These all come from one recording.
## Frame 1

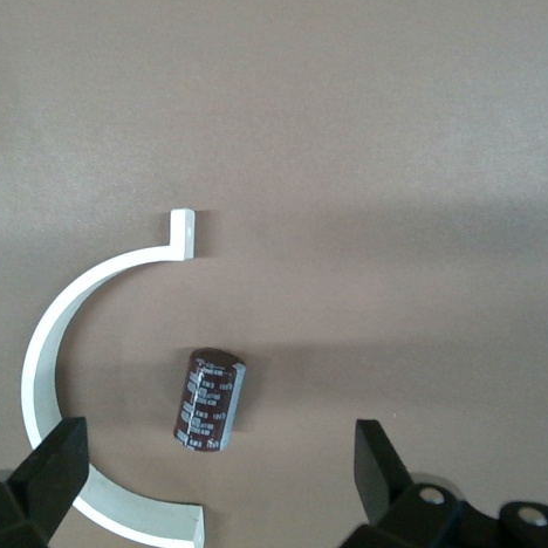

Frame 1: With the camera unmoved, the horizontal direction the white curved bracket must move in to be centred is right.
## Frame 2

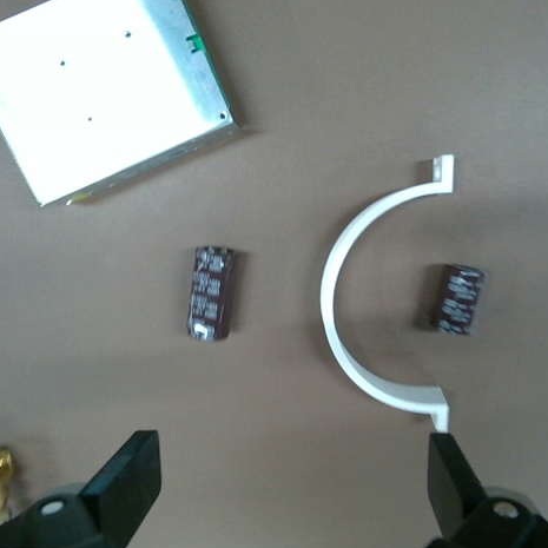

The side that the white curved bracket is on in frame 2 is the right.
